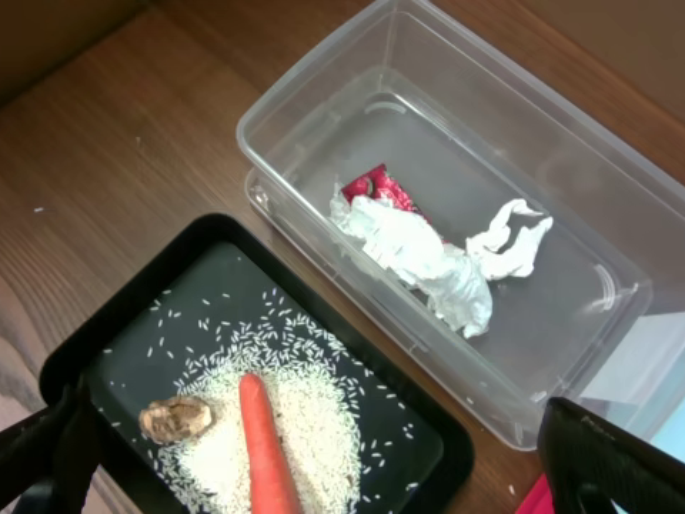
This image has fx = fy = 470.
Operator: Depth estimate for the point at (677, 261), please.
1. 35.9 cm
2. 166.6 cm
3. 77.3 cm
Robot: 1
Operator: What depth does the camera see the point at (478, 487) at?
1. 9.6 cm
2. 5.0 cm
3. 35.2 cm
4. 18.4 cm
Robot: 3
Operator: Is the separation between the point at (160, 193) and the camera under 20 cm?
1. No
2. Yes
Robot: 1
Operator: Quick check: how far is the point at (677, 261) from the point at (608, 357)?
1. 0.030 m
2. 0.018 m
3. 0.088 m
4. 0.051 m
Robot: 3
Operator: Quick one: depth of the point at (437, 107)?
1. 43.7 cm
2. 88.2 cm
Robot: 1
